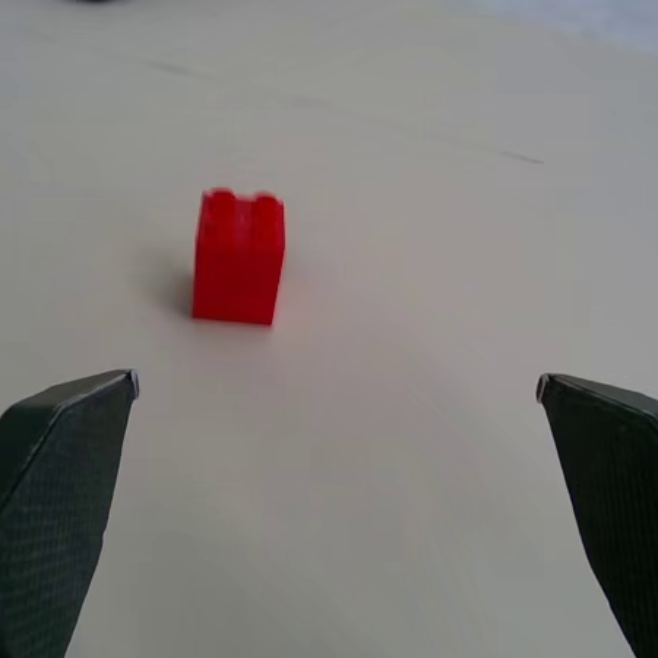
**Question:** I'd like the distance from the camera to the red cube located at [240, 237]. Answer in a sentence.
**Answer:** The z-distance from the camera to the red cube located at [240, 237] is 20.2 centimeters.

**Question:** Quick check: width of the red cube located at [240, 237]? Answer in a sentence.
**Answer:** The span of the red cube located at [240, 237] from edge to edge is 3.0 centimeters.

